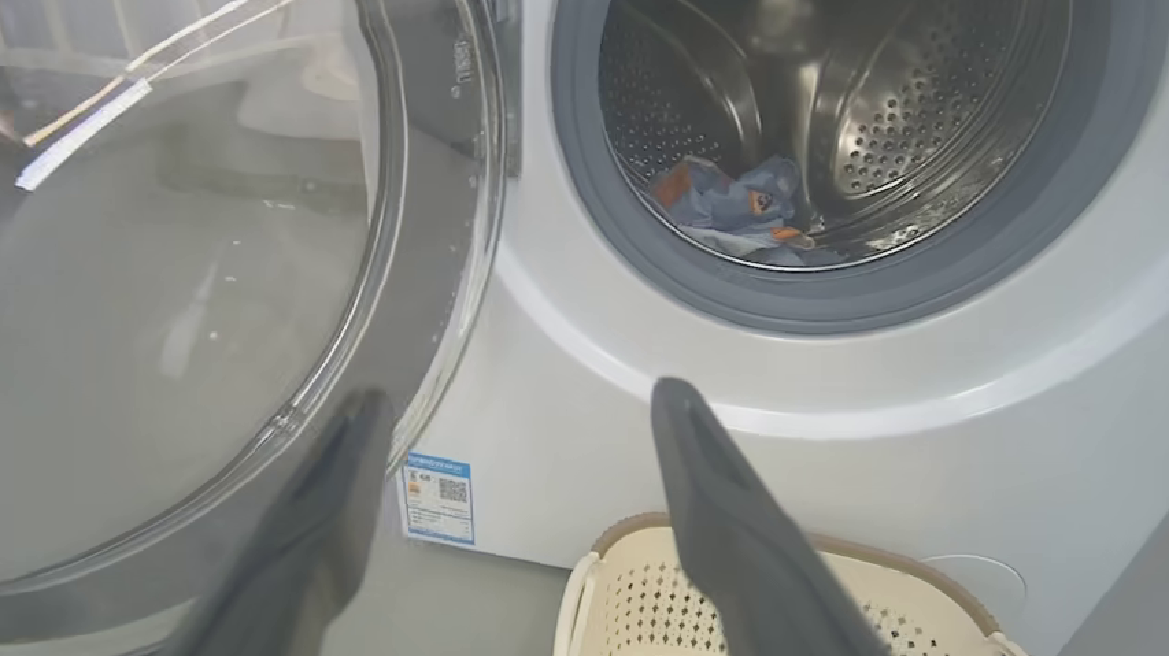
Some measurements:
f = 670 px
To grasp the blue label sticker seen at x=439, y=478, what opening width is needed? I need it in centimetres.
6.6 centimetres or so.
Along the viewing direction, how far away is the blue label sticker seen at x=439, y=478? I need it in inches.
Close to 24.1 inches.
